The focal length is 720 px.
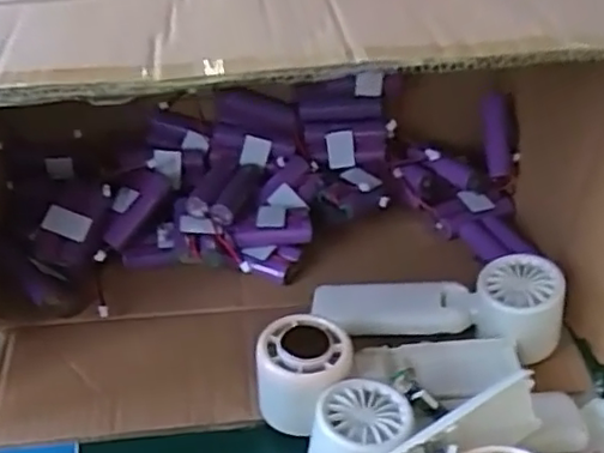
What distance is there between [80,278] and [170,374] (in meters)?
0.105

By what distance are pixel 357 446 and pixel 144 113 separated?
32.2 centimetres

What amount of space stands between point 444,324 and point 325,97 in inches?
8.12

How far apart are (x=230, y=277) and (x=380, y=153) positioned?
16.1 cm

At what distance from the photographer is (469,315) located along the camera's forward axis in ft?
1.544

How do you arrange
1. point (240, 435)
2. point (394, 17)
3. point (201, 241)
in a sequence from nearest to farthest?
point (394, 17)
point (240, 435)
point (201, 241)

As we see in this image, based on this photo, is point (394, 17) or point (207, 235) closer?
point (394, 17)

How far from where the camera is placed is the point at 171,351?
19.32 inches

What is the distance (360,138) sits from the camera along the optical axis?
586 millimetres

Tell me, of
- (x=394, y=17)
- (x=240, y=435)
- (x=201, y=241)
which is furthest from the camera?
(x=201, y=241)

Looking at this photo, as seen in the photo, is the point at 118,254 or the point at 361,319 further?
the point at 118,254

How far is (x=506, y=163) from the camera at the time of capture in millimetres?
586

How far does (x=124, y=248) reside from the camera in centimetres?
54.2

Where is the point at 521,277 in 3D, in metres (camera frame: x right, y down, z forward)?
(0.144, 0.034, 0.467)

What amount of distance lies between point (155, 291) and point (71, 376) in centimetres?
9.1

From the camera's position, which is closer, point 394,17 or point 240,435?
point 394,17

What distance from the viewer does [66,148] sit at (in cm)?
57.8

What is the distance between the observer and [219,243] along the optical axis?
1.737 feet

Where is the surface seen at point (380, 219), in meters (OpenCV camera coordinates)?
(0.064, -0.003, 0.592)

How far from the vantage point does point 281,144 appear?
1.923ft

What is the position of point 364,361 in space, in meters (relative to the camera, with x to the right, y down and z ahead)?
(0.039, 0.085, 0.439)

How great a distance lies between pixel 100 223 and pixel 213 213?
3.29 inches

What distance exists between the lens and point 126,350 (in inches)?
19.23
